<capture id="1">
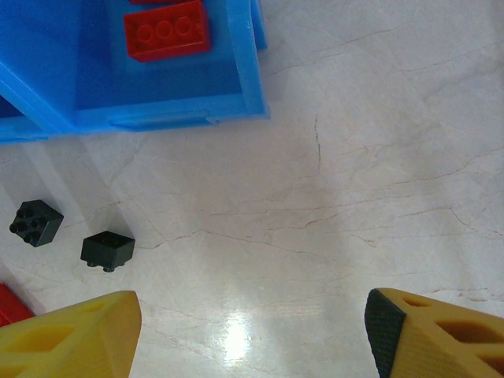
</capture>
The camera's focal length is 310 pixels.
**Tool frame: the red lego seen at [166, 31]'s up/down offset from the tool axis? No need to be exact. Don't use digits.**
Three inches up.

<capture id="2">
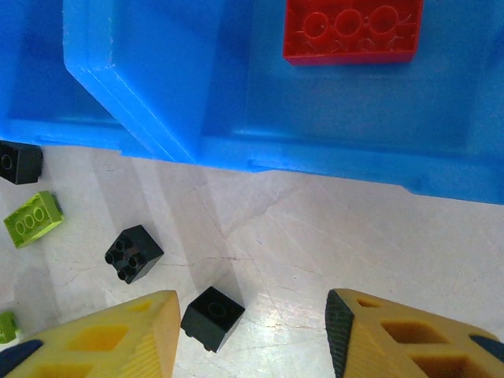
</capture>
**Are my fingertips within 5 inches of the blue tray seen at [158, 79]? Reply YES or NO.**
YES.

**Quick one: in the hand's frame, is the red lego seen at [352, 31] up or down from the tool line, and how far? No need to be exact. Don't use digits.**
Three inches up.

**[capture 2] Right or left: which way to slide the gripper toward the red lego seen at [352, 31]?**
Right.

